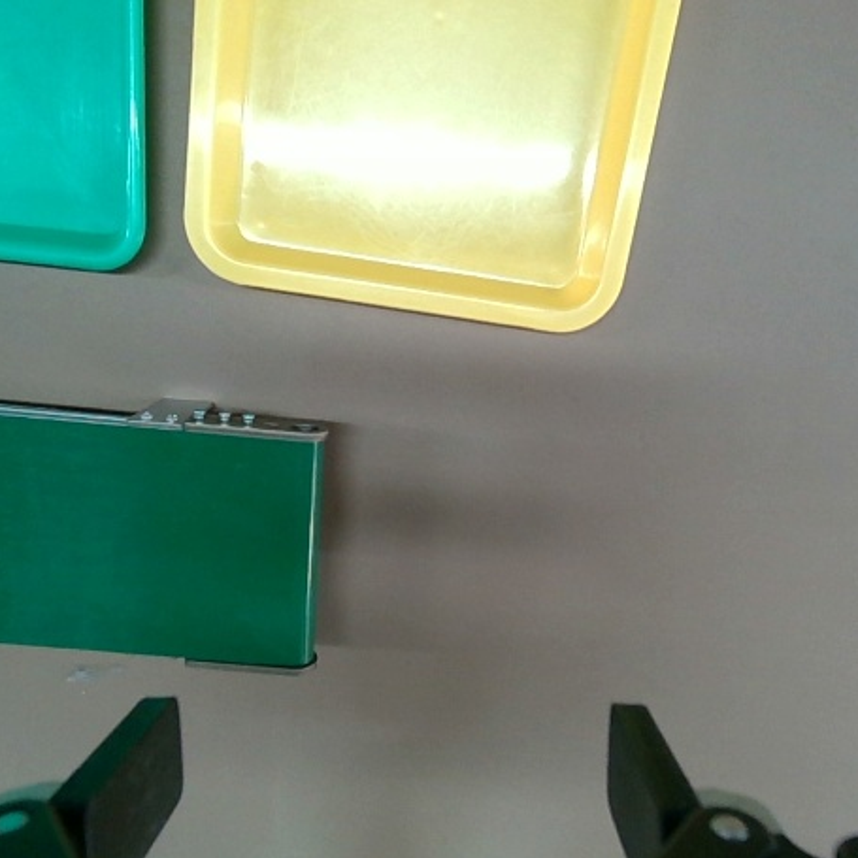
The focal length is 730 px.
**What's the along-axis gap between the gripper tips and the yellow tray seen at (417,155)? Answer in a sentence.**
That'd be 309mm.

